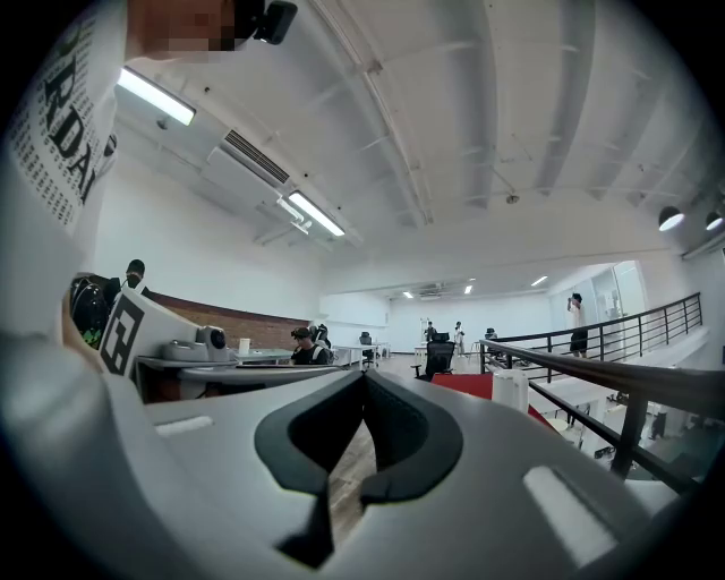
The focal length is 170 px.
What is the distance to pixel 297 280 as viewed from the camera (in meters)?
3.539

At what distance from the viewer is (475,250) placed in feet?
8.761

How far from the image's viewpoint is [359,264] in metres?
3.723

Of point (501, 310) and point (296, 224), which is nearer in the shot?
point (296, 224)

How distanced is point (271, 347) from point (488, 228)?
4.632 m

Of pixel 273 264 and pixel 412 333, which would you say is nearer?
pixel 273 264

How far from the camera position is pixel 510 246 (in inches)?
94.05

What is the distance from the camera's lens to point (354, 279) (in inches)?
146.49

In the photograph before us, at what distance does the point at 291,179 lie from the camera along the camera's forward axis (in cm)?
201.5

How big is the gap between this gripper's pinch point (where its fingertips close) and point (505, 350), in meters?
1.732

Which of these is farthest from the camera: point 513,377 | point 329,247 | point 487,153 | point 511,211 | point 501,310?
point 501,310

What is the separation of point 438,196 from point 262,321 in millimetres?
3866

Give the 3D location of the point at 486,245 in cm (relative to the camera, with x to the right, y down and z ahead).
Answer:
(212.6, -76.3, 258.7)

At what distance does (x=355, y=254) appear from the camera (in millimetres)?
3829

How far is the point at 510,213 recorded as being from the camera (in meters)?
2.432

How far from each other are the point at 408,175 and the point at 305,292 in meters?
3.048

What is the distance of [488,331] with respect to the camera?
463.7cm

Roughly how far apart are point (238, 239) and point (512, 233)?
476.7 centimetres

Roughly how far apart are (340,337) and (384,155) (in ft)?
14.345

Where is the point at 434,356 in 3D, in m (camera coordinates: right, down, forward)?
(1.061, 1.045, 2.425)

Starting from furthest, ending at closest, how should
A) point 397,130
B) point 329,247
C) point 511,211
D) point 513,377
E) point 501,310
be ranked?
point 501,310
point 329,247
point 511,211
point 397,130
point 513,377

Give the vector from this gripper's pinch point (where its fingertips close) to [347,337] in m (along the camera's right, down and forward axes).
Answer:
(-0.553, 1.426, 4.958)

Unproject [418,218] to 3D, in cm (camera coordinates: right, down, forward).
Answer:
(97.7, -130.3, 293.9)

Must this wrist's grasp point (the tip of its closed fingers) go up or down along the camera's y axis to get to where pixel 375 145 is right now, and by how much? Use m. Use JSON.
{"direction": "up", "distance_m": 1.822}

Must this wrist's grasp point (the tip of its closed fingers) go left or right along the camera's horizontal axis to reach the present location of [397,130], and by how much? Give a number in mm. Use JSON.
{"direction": "right", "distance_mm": 346}

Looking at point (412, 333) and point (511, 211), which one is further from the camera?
point (412, 333)

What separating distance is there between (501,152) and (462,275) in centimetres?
198.9
